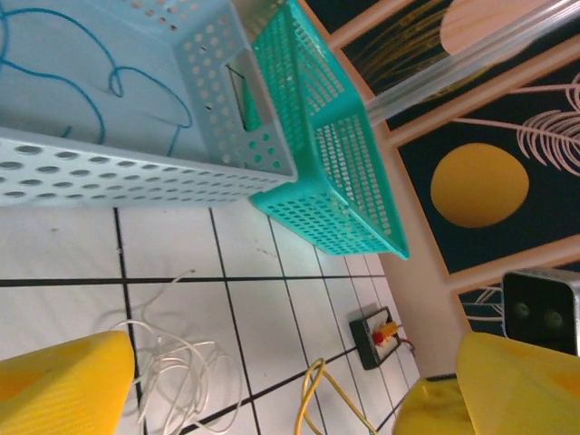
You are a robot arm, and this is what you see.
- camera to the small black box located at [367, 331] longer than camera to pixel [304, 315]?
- yep
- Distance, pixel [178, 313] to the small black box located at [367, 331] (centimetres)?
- approx. 31.5 cm
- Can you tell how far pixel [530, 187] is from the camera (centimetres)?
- approx. 68.8 cm
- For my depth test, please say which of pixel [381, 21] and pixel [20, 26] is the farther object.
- pixel [381, 21]
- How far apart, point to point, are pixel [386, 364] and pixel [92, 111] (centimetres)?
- approx. 51.8 cm
